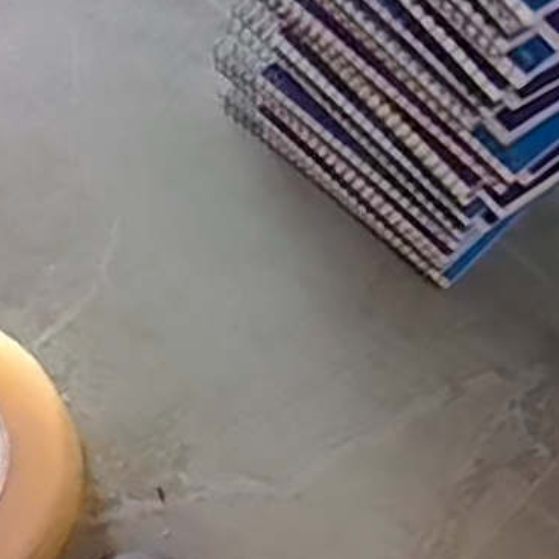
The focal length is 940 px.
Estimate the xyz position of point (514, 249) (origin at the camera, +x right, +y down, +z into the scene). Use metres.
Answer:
(0.122, -0.015, 0.496)

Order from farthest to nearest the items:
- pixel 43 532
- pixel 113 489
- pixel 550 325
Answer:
1. pixel 550 325
2. pixel 113 489
3. pixel 43 532

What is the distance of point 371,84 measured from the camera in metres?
0.41

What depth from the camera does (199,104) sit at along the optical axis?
51.9cm

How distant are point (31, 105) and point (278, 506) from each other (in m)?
0.26

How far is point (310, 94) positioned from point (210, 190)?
78 millimetres

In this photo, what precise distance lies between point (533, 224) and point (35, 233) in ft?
0.86

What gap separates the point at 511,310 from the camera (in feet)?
1.59

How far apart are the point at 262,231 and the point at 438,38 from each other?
0.524 ft

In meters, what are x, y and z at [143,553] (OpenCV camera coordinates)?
(-0.062, 0.125, 0.416)

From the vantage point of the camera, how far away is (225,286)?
48.6 centimetres

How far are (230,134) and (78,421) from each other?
175 mm

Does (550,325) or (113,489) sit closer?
(113,489)

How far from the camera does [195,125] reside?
0.52m

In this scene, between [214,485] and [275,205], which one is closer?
[214,485]

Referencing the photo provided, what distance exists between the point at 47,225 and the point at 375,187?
0.559 ft

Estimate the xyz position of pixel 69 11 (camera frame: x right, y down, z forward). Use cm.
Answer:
(-12.0, -15.1, 54.4)

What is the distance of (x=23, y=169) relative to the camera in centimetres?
50.1

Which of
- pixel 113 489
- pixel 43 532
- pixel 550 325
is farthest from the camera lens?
pixel 550 325

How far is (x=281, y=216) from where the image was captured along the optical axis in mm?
498

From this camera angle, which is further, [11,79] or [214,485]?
[11,79]

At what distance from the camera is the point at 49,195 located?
19.56 inches

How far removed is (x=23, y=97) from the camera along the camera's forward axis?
0.52m
